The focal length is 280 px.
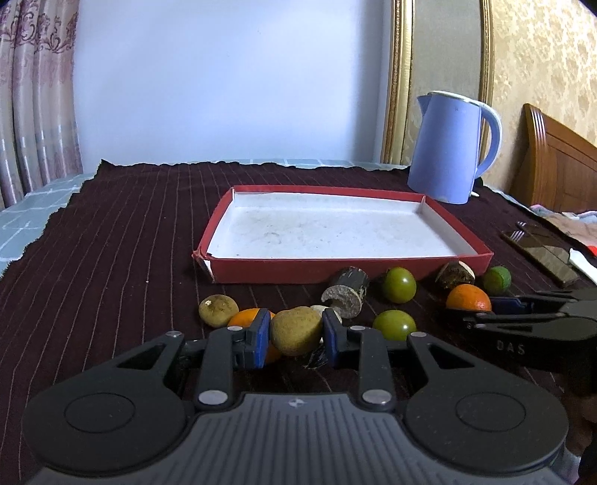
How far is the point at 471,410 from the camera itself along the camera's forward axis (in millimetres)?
47

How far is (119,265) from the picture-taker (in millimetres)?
263

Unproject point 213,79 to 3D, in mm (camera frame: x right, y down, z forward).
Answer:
(-276, -565, 781)

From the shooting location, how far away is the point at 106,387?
54 millimetres

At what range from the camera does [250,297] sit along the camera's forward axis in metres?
0.240

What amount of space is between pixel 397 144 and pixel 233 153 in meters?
0.552

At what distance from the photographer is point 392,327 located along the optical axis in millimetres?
184

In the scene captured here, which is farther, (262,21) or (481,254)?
(262,21)

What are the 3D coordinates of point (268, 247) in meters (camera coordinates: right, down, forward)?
(-0.031, -0.001, 0.313)

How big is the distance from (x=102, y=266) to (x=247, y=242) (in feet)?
0.573

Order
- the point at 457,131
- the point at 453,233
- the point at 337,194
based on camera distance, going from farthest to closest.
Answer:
the point at 457,131 → the point at 337,194 → the point at 453,233

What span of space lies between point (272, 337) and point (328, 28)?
96.2 cm

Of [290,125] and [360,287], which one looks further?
[290,125]

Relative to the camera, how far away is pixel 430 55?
660mm

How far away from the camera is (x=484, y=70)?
2.135ft

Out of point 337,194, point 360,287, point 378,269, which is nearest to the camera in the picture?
point 360,287

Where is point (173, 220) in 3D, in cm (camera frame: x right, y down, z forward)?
(-17.2, -3.9, 36.2)

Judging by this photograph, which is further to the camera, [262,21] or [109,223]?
[262,21]

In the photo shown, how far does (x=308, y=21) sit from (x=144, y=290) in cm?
92.3

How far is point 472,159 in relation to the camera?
0.485 metres

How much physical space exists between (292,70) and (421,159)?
545mm

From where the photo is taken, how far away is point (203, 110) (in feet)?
2.734

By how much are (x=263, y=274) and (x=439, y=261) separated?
17.3 cm
